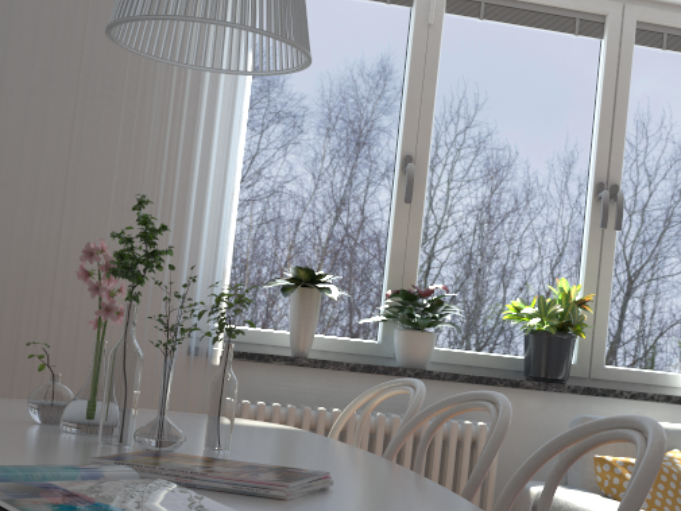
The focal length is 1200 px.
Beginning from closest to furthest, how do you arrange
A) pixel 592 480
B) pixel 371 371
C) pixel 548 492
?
pixel 548 492, pixel 592 480, pixel 371 371

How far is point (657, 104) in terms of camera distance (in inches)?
182

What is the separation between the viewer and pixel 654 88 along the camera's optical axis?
15.2 ft

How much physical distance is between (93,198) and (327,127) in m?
0.94

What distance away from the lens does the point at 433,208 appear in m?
4.45

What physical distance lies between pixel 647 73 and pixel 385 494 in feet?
11.0

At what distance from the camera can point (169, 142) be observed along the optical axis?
13.0 ft

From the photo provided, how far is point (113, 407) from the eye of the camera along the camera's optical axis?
1958 millimetres

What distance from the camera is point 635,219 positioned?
458 centimetres

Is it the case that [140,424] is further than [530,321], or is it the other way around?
[530,321]

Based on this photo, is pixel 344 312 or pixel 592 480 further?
pixel 344 312

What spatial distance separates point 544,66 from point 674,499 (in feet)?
5.84

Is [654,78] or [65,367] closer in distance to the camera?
[65,367]

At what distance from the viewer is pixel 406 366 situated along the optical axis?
4179 millimetres

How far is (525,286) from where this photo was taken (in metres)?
4.49

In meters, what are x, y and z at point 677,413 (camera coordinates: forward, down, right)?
(4.29, 0.57, 1.23)

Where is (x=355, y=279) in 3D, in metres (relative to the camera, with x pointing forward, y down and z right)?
(4.39, 0.09, 0.06)

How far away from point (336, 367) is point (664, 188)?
1528mm

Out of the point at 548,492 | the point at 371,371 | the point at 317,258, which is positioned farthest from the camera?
the point at 317,258

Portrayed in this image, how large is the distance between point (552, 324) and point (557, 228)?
50 cm

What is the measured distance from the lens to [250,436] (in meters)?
2.46

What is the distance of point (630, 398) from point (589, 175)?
0.88m

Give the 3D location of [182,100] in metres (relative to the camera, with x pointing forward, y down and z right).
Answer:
(4.00, -0.51, -0.52)
